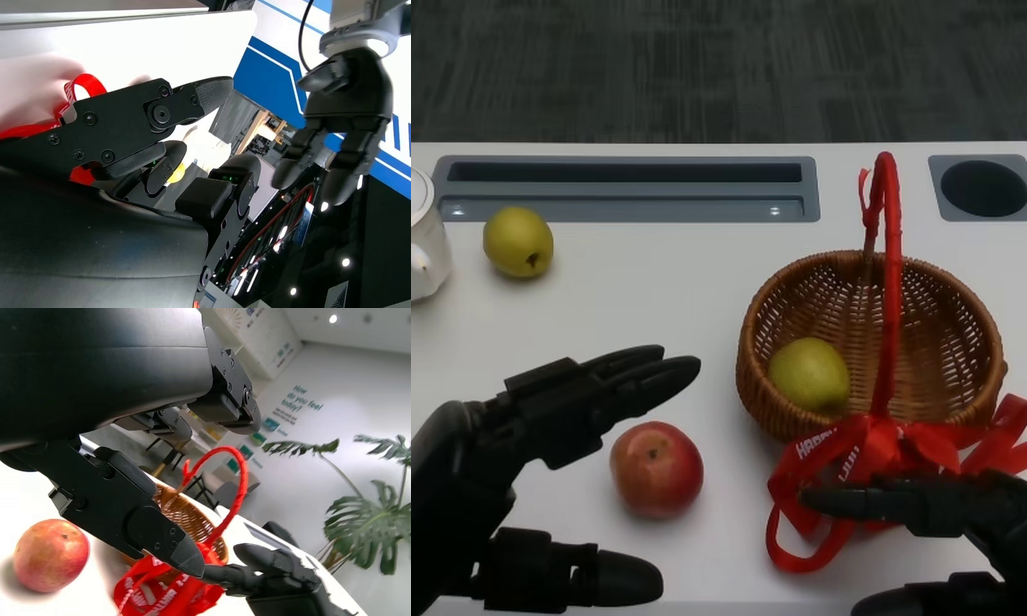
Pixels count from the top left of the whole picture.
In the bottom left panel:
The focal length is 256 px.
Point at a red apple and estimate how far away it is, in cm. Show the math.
Location: (52, 554)
Edge pixels: (26, 531), (73, 579)
Apparent span = √((73 − 26)² + (579 − 531)²) = 67 px
True span ≈ 6.6 cm
Depth = focal length × true span / apparent span = 256 × 6.6 / 67 = 25.2 cm
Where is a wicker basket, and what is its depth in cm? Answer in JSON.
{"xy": [186, 514], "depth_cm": 47.5}
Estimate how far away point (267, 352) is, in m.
3.928
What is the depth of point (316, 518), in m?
2.756
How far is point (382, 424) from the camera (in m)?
2.694
